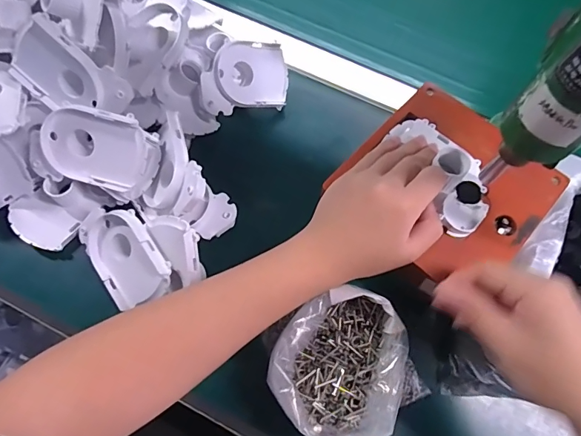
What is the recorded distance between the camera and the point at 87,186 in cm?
38.8

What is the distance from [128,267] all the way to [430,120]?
0.966 feet

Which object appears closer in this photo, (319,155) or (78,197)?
(78,197)

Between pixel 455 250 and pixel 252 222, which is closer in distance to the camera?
pixel 455 250

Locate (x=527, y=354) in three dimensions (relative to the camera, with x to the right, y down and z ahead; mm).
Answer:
(137, 79, 242)

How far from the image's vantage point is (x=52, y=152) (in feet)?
1.18

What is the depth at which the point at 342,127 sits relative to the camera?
44.6 centimetres

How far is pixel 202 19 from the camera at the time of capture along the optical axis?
44.9 cm

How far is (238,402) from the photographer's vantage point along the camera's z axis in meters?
0.34

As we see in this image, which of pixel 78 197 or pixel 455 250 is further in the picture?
pixel 78 197

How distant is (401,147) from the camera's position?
0.34 metres

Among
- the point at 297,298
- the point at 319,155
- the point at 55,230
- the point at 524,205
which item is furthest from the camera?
the point at 319,155

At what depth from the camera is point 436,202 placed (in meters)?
0.33

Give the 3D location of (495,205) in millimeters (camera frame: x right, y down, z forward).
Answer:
(168, -10, 342)

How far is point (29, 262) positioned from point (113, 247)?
0.09 metres

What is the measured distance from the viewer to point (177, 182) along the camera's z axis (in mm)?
341

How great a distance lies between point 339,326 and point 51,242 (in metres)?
0.27

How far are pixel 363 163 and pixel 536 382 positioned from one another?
185mm

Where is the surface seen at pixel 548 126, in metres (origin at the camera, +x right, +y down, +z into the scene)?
(0.137, -0.048, 0.220)

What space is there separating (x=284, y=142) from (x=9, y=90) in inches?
10.16

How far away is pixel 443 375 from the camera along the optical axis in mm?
354

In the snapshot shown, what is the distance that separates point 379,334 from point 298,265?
0.306ft

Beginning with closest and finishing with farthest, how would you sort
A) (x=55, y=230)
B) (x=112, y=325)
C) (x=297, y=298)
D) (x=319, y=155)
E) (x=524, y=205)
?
(x=112, y=325)
(x=297, y=298)
(x=524, y=205)
(x=55, y=230)
(x=319, y=155)
